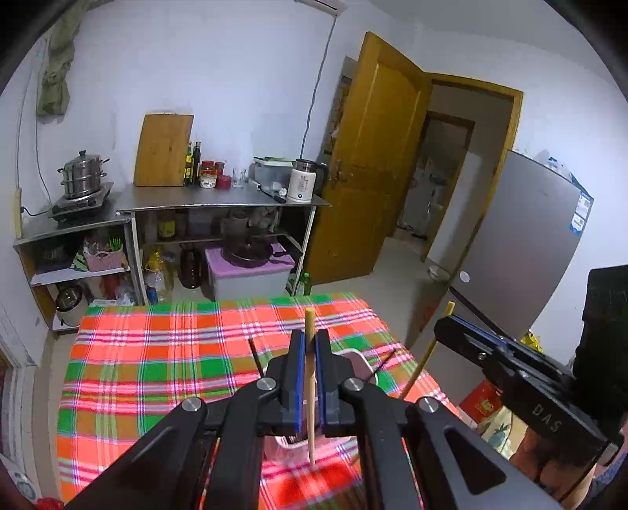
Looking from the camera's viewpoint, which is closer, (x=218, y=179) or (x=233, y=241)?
(x=218, y=179)

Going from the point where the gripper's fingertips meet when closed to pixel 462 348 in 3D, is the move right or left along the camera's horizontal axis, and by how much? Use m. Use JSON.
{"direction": "right", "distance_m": 0.094}

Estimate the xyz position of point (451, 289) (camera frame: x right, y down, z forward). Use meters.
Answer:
(0.732, 0.078, 1.113)

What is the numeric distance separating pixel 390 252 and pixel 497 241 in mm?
2136

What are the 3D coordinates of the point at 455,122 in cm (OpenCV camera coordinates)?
(183.6, -193.1, 220.1)

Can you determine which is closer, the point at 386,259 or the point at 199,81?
the point at 199,81

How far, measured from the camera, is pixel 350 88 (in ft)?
3.762

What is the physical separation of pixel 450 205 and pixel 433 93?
5.348 feet

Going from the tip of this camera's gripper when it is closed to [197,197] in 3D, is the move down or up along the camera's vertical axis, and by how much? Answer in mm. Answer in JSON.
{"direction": "up", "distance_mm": 429}

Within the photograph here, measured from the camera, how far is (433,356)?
1233 millimetres

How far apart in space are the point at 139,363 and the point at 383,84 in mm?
1872

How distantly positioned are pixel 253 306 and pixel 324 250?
1.279 metres

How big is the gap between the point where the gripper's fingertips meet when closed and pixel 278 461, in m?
0.292

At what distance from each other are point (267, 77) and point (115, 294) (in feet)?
5.448

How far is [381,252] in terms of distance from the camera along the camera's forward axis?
2.887m

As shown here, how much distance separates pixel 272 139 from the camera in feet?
4.780

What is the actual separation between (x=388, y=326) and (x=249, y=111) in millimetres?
1823

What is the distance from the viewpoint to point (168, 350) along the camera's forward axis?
1.299 ft

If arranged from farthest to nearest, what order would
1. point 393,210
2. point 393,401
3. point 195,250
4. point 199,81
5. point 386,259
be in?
point 386,259 → point 393,210 → point 195,250 → point 199,81 → point 393,401

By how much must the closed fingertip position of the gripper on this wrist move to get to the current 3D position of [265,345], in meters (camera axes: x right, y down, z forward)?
(-0.094, 0.111, 0.347)

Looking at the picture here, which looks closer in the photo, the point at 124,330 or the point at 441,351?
the point at 124,330

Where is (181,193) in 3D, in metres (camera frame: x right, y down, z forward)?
(-0.694, -0.432, 1.110)

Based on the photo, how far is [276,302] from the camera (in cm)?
60.6

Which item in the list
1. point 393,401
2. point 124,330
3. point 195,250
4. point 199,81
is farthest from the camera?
point 195,250

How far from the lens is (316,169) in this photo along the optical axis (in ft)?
4.219

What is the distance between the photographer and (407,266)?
2.767 meters

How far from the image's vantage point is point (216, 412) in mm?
68
